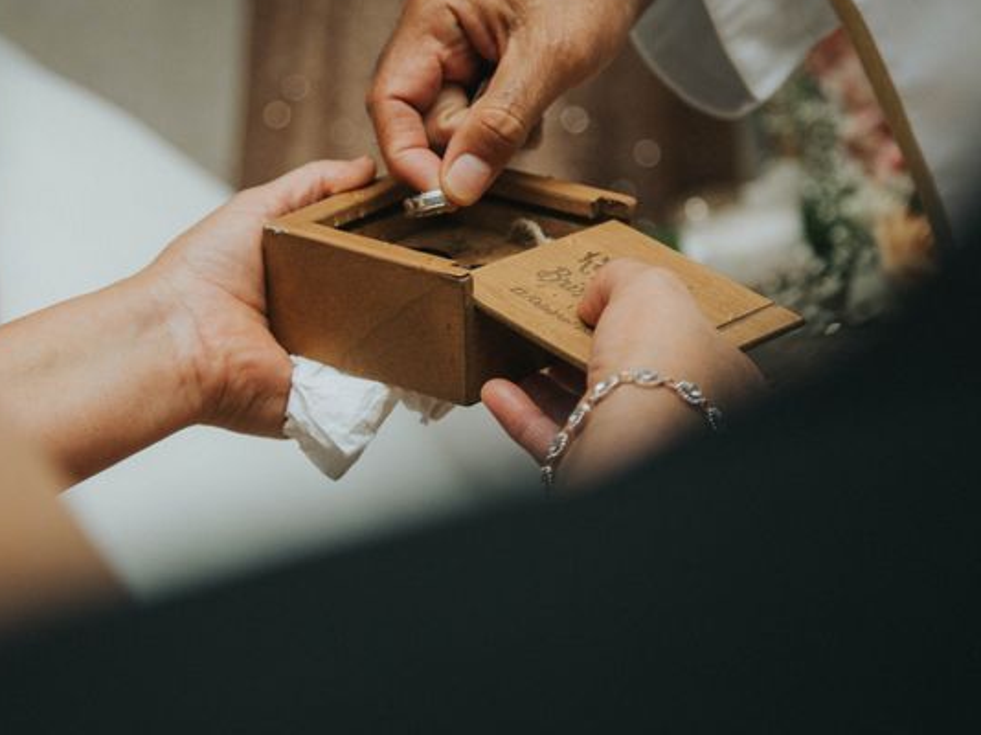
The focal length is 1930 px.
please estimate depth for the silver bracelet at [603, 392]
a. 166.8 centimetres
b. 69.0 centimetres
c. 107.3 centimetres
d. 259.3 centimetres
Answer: b.
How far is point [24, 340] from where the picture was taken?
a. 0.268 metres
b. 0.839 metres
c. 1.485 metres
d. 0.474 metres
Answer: b.
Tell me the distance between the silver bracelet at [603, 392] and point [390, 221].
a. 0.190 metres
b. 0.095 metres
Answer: a.
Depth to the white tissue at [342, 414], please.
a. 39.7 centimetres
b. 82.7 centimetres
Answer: b.
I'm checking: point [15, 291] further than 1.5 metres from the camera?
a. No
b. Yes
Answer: a.
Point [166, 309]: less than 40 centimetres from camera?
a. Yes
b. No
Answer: b.
